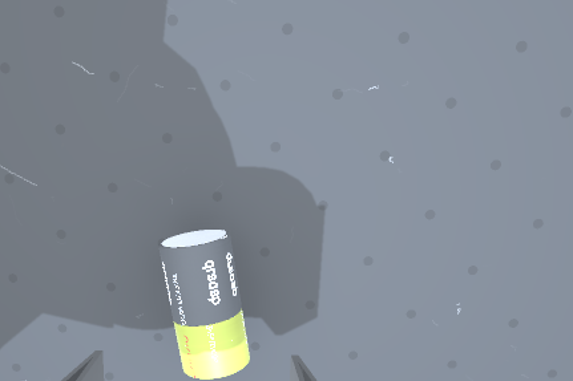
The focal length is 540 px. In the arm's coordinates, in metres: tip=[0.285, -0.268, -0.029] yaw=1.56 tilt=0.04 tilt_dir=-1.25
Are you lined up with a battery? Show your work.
Battery: pixel (205, 303)
Going straight down, the gripper lands at: (200, 354)
Gap right in the picture ≈ 0.002 m
Gap up in the picture ≈ 0.019 m
Picture right, in the arm's axes = (cos(yaw), sin(yaw)) = (cos(1.56), sin(1.56)) = (0.011, 1.000)
Picture up, in the arm's axes = (-sin(yaw), cos(yaw)) = (-1.000, 0.011)
Move = gap right × picture right + gap up × picture up = 0.002 × (0.011, 1.000) + 0.019 × (-1.000, 0.011) = (-0.019, 0.002) m
Goal = tip + move = (0.285, -0.268) + (-0.019, 0.002) = (0.266, -0.266) m
Length of the move = √((-0.019)² + 0.002²) = 0.019 m
Lined up (within 0.02 m)? 0.019 < 0.02, so yes
